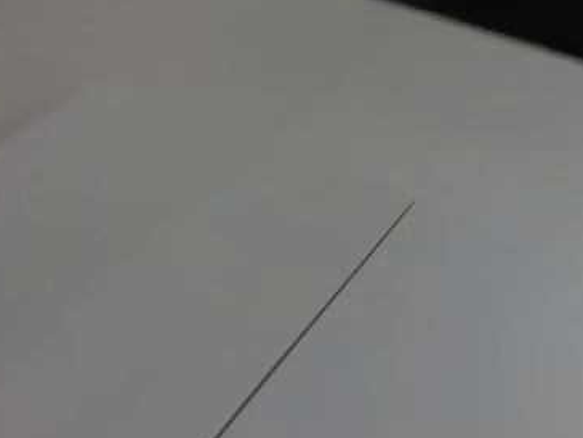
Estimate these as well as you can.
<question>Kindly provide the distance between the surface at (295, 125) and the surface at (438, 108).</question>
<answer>161 millimeters</answer>
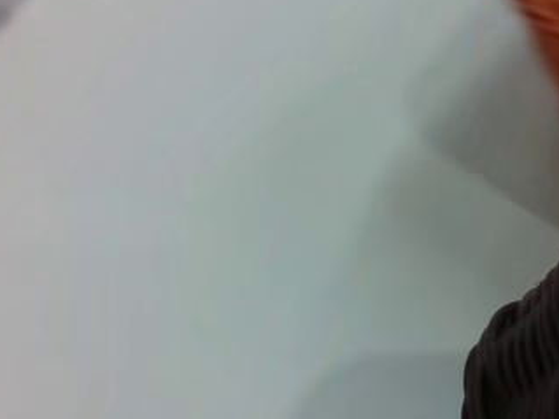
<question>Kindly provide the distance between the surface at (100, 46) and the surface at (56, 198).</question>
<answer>89 millimeters</answer>
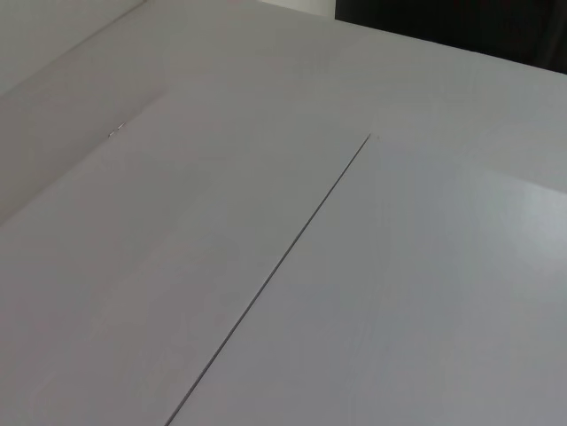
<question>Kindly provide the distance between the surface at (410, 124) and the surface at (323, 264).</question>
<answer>345 millimeters</answer>
